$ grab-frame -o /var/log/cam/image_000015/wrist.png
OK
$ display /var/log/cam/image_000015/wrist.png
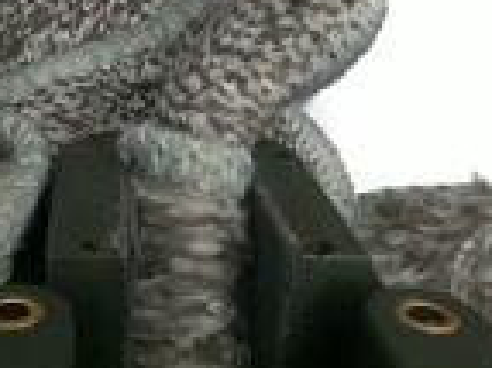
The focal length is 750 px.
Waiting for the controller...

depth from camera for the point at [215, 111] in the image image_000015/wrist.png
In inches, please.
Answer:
~3.3 in
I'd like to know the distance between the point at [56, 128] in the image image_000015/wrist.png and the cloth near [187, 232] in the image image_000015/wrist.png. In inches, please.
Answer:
~0.9 in
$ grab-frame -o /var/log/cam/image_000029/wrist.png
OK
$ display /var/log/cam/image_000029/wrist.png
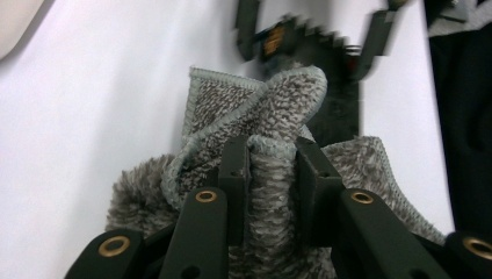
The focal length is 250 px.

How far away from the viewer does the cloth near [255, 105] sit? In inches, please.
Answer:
~3.9 in
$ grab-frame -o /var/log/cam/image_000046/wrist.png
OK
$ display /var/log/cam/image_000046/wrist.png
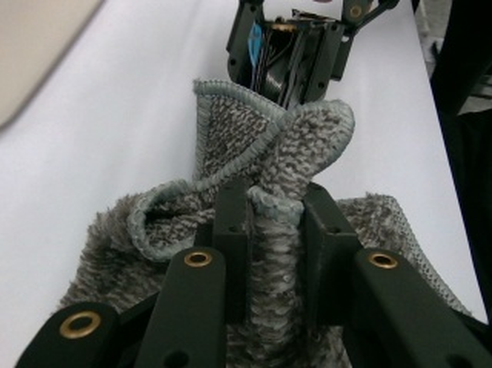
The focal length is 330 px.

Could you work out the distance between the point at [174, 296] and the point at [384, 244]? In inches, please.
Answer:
~2.8 in
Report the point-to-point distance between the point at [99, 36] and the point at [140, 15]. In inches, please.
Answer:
~1.7 in
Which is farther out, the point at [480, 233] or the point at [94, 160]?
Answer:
the point at [480, 233]
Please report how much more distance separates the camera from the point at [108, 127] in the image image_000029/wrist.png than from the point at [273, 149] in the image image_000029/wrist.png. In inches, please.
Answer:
~3.2 in
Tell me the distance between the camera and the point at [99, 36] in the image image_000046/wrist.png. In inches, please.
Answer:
~11.2 in
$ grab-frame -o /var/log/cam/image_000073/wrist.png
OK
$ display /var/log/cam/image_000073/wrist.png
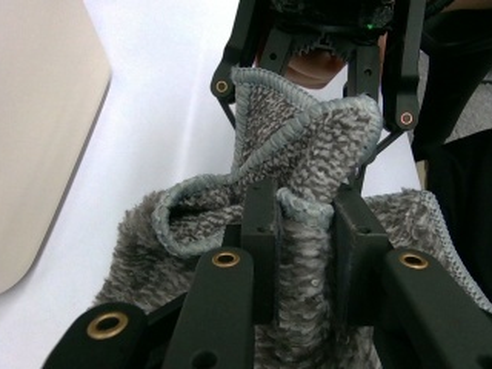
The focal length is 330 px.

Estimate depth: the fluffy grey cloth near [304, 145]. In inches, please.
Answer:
~4.2 in
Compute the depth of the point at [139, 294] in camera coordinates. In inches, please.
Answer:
~4.1 in
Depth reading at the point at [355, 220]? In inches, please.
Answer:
~3.2 in
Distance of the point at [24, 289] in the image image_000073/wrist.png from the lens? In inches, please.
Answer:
~10.1 in
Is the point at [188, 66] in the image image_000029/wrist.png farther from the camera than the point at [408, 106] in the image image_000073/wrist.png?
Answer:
yes
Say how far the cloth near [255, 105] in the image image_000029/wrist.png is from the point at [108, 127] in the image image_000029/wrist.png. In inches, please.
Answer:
~4.6 in
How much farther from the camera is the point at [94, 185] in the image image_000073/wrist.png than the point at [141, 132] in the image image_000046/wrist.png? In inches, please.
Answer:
2.3 in
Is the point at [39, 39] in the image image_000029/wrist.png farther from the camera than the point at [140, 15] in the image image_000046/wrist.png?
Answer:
no
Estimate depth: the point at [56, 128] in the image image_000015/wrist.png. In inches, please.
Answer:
~3.5 in
